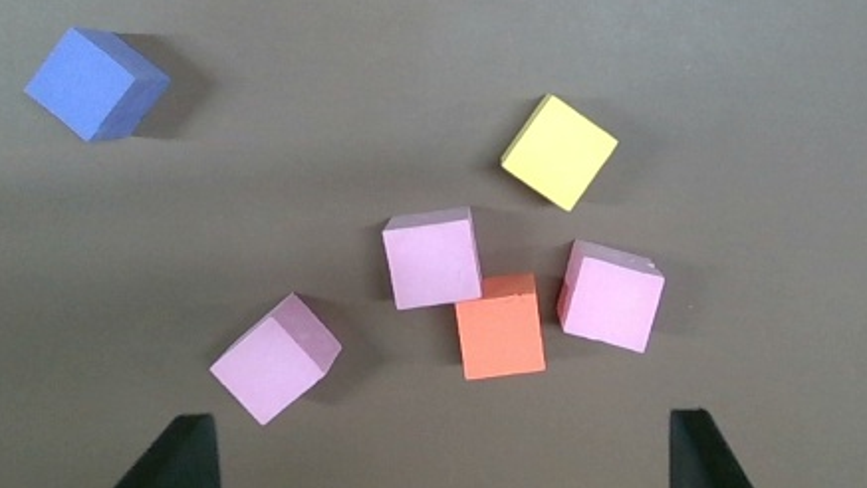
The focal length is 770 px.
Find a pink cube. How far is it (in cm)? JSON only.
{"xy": [286, 352], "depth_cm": 56.3}
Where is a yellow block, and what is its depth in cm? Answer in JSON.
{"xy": [560, 149], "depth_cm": 54.8}
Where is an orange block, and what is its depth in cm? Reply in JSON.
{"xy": [498, 326], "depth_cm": 55.9}
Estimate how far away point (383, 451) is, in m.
0.63
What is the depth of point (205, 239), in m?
0.62
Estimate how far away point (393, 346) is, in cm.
62.4
